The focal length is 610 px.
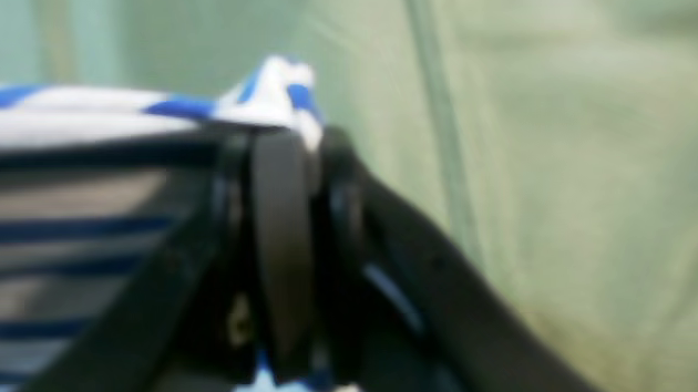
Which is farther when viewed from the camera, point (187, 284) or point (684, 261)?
point (684, 261)

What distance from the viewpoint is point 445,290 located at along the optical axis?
0.255 feet

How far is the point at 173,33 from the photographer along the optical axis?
9.11 inches

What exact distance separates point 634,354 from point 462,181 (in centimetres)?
8.0

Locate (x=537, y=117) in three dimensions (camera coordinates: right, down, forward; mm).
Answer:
(69, -28, 229)

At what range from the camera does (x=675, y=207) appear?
22.1 centimetres

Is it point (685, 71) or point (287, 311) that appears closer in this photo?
point (287, 311)

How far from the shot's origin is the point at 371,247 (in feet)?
0.299

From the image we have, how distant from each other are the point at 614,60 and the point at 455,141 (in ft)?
0.231

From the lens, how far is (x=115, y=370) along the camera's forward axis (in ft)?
0.208

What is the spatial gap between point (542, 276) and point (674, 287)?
0.045 metres

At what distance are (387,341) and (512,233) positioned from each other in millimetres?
138

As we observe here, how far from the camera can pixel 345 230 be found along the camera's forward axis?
0.094 meters

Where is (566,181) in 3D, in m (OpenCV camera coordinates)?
(0.077, -0.005, 0.222)

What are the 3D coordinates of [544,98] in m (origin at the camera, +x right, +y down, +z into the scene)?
(0.072, -0.036, 0.232)

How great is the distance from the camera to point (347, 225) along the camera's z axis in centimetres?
9.4

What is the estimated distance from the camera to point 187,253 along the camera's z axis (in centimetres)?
8.6

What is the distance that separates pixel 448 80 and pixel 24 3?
0.167 metres

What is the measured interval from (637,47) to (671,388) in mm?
125

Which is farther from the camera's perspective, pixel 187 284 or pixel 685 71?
pixel 685 71

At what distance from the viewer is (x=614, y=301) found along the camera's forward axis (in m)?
0.209
